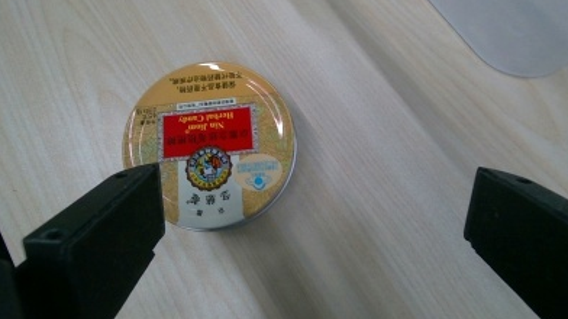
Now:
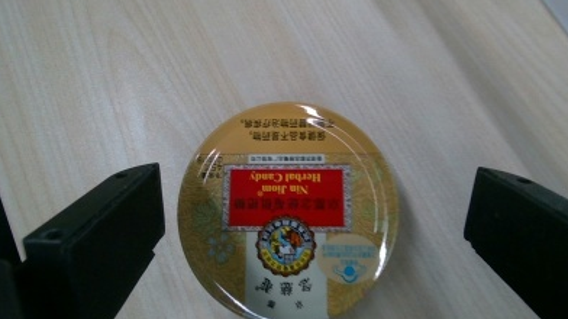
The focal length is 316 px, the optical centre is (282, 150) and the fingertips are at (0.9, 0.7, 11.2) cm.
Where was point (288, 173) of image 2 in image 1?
[208, 114]
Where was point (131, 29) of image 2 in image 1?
[82, 26]
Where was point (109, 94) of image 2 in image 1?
[66, 79]
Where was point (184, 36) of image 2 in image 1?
[128, 28]
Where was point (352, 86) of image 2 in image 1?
[266, 53]
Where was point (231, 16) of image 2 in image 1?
[165, 9]
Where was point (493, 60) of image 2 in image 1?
[375, 24]
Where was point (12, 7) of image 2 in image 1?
out of view
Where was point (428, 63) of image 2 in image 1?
[325, 31]
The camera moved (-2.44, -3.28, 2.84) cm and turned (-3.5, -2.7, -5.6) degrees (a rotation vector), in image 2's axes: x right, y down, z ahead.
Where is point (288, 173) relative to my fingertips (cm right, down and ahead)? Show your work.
Match in image 1: (208, 114)
Lens distortion: small
Without the rotation = (208, 114) rotated by (3.5, 2.7, 5.6) degrees = (228, 88)
Shift in y = 88 - 173 = -85 px
Pixels from centre = 88 - 150 = -62 px
Depth = (focal length * move down - pixels from centre * move ahead) / shift = (316 * (-3.28) - (-62) * 2.84) / (-85) = (-1036.48 - (-176.08)) / (-85) = -860.4 / (-85) = 10.1 cm
Right of the camera = (x - centre x) * depth / focal length = (288 - 282) * 10.1 / 316 = 0.2 cm
Down from the camera = (y - centre y) * depth / focal length = (173 - 150) * 10.1 / 316 = 0.7 cm
From the fingertips = (right, down, depth) - fingertips = (0.2, 0.7, 10.1) - (0.9, 0.7, 11.2) = (-0.7, 0.0, -1.1) cm
Between the fingers? yes
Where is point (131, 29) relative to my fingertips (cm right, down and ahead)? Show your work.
Match in image 1: (82, 26)
Lens distortion: small
Without the rotation = (82, 26) rotated by (3.5, 2.7, 5.6) degrees = (111, -11)
Shift in y = -11 - 29 = -40 px
Pixels from centre = -11 - 150 = -161 px
Depth = (focal length * move down - pixels from centre * move ahead) / shift = (316 * (-3.28) - (-161) * 2.84) / (-40) = (-1036.48 - (-457.24)) / (-40) = -579.24 / (-40) = 14.5 cm
Right of the camera = (x - centre x) * depth / focal length = (131 - 282) * 14.5 / 316 = -6.9 cm
Down from the camera = (y - centre y) * depth / focal length = (29 - 150) * 14.5 / 316 = -5.6 cm
From the fingertips = (right, down, depth) - fingertips = (-6.9, -5.6, 14.5) - (0.9, 0.7, 11.2) = (-7.8, -6.3, 3.3) cm
Between the fingers? no
